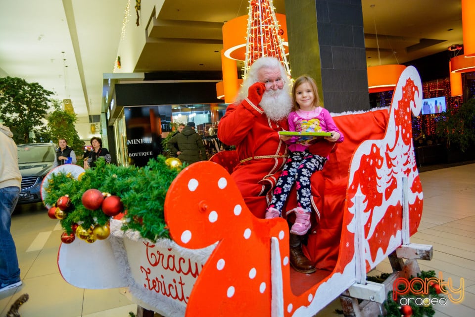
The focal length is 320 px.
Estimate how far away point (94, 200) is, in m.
0.94
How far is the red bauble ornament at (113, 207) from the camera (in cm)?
92.0
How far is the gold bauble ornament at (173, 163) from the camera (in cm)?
100.2
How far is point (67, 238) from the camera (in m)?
1.14
